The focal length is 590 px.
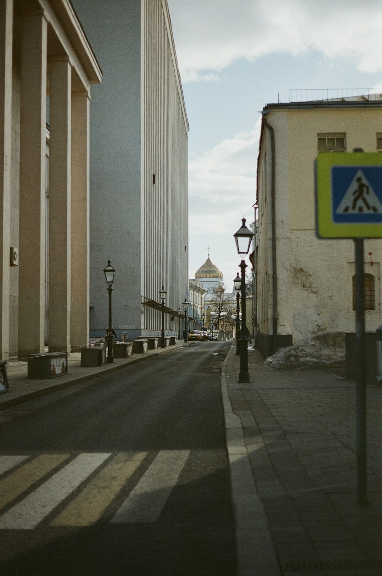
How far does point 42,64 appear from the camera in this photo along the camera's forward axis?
92.0ft

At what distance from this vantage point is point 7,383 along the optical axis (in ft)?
41.4

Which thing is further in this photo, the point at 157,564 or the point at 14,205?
the point at 14,205

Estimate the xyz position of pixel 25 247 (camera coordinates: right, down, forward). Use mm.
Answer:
(-7506, -1818, 26969)

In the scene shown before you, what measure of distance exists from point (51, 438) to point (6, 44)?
1988 centimetres

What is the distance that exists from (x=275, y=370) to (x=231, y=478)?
1328cm

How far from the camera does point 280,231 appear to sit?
22.0 meters

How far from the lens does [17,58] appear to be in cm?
3094

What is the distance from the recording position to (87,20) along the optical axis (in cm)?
5603

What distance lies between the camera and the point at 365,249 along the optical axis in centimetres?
2172

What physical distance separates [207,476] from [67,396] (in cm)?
804

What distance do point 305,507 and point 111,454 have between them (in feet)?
9.88

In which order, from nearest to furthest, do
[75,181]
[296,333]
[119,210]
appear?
[296,333] < [75,181] < [119,210]

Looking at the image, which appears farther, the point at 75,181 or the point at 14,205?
the point at 75,181

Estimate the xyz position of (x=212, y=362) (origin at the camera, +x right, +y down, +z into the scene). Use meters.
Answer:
(0.97, 3.30, 26.25)

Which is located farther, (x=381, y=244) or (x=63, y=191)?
(x=63, y=191)

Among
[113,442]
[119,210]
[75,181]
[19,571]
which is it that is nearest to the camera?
[19,571]

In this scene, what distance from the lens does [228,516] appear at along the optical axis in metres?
4.56

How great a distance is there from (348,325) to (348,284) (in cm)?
151

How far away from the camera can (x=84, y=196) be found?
1443 inches

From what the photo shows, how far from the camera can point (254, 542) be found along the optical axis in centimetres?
380

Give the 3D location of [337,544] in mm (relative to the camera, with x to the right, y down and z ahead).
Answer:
(907, 1585, 3674)

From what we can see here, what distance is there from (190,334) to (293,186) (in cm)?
5567
